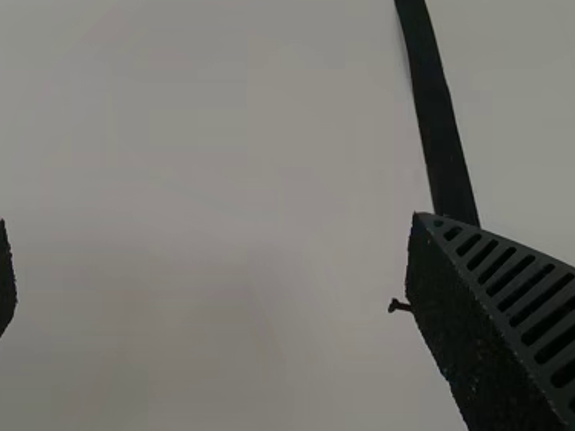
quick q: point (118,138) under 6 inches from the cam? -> nope
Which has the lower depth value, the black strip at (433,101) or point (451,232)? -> point (451,232)
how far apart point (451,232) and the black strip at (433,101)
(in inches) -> 12.5 inches
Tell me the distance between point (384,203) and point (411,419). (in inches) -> 5.1 inches
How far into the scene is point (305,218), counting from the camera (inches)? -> 13.6 inches
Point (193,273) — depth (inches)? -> 12.6 inches
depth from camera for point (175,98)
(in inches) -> 16.0 inches
